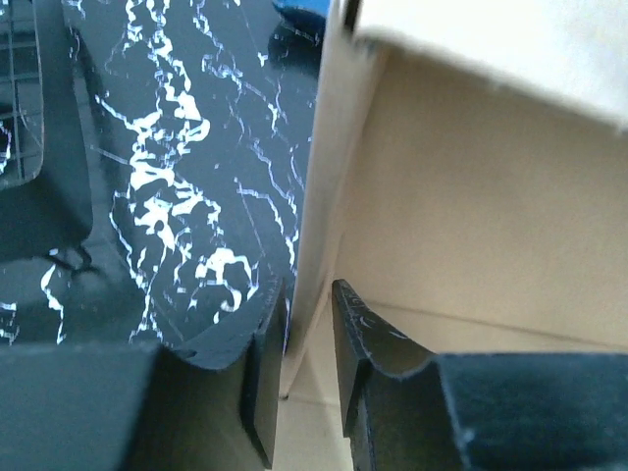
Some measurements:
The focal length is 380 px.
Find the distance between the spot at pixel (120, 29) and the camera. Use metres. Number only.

0.327

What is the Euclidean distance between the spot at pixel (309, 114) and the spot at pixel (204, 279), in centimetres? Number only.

15.5

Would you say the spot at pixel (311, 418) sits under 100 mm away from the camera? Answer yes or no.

No

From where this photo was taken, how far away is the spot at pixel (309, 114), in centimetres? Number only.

29.7

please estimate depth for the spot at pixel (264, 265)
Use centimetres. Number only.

22.7

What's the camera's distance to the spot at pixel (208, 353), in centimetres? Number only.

6.7

